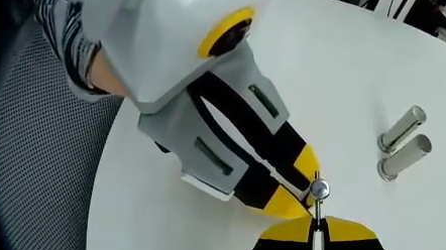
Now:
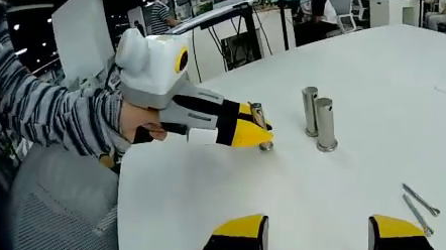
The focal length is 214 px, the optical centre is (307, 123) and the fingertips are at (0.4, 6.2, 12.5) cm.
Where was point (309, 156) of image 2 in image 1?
[366, 169]
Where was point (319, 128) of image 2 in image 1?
[395, 152]
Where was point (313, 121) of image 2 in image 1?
[394, 138]
